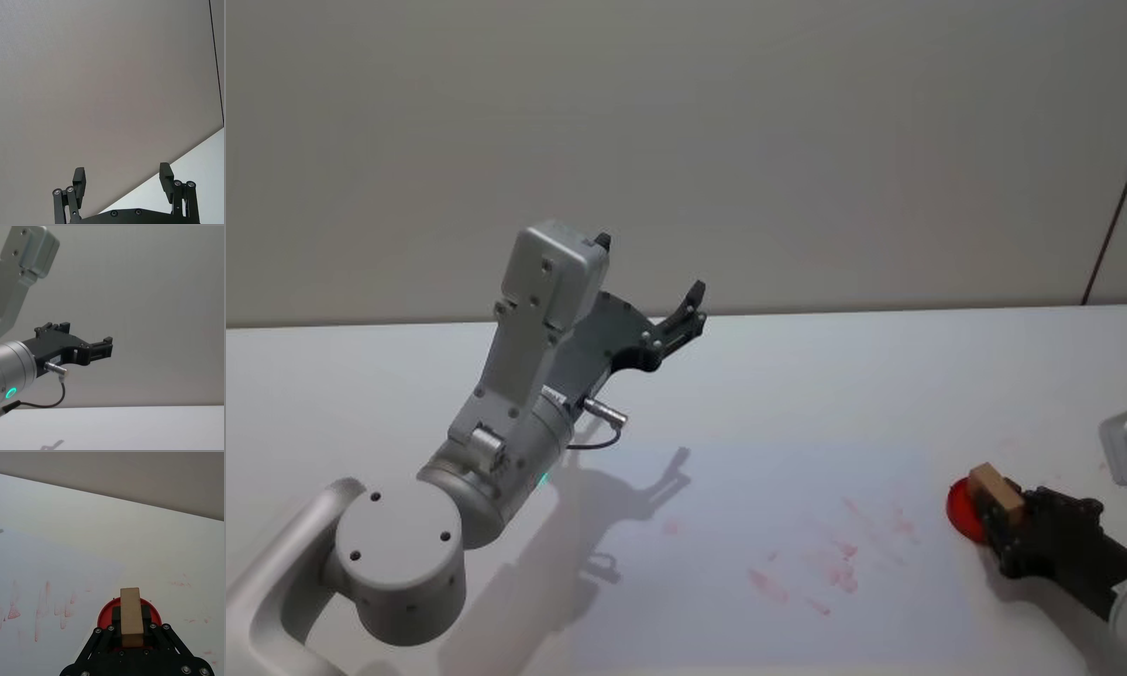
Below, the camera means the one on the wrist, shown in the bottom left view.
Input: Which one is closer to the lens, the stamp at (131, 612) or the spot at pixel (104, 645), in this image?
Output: That's the spot at pixel (104, 645).
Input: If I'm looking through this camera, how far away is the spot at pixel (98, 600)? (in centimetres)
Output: Roughly 21.7 centimetres.
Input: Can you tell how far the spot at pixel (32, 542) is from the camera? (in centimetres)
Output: About 28.8 centimetres from the camera.
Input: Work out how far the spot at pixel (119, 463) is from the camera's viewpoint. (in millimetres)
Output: The spot at pixel (119, 463) sits about 348 millimetres away.
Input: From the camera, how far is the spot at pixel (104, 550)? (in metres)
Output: Looks like 0.276 metres.
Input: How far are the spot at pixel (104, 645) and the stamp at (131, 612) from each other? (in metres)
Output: 0.036 metres
